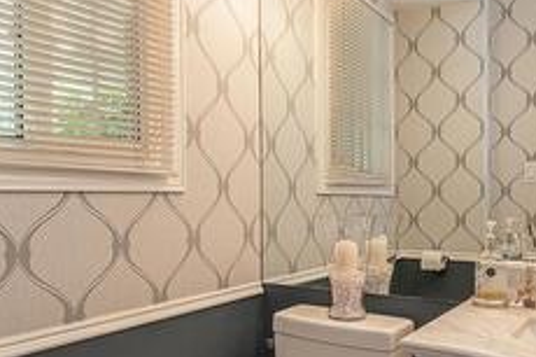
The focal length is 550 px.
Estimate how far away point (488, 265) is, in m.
1.665
